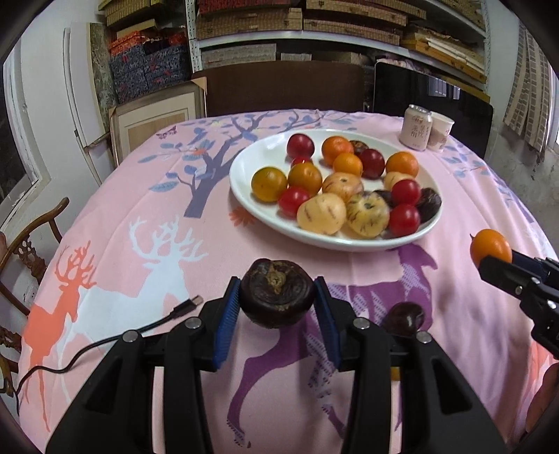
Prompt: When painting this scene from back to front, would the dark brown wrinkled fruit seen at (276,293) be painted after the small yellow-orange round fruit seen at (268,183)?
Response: yes

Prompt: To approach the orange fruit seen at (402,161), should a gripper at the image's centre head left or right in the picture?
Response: right

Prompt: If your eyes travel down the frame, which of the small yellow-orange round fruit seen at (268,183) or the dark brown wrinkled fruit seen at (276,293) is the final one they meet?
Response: the dark brown wrinkled fruit

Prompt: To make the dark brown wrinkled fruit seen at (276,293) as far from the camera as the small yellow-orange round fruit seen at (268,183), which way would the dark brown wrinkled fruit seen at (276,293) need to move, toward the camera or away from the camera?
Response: away from the camera

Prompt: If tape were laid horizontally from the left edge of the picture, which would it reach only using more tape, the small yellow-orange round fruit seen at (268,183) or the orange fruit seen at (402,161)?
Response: the orange fruit

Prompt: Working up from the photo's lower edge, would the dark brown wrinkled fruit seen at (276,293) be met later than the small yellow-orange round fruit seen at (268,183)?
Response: no

